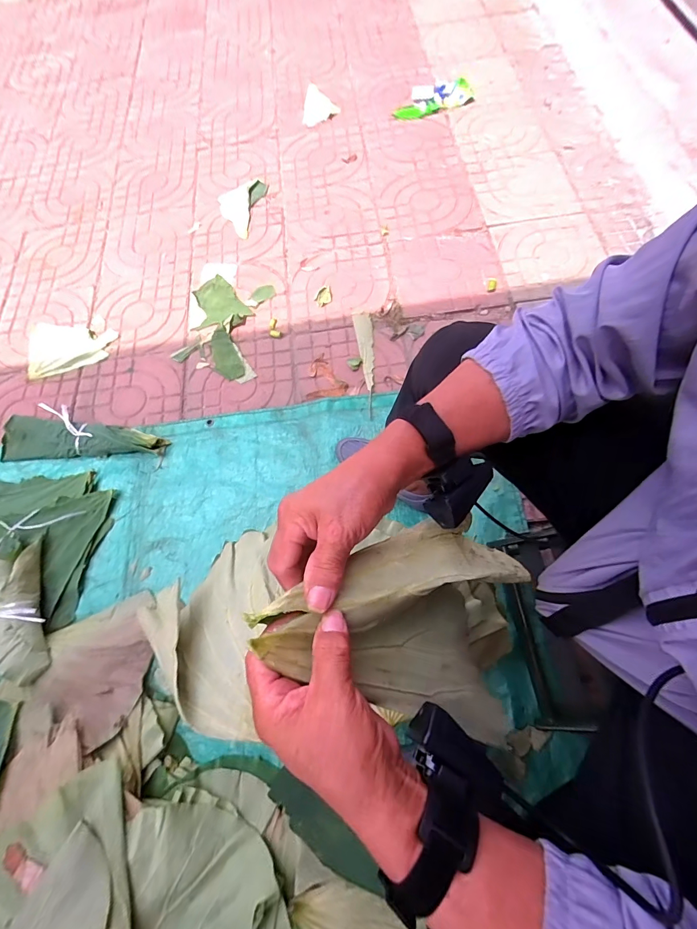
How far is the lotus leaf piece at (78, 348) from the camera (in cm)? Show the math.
Opposite edges: (29, 336), (116, 340)
Real span ≈ 25.6 cm
Span in the image = √((116 − 29)² + (340 − 336)²) = 87 px
Focal length ≈ 390 px
Depth = focal length × real span / span in the image = 390 × 25.6 / 87 = 114.8 cm
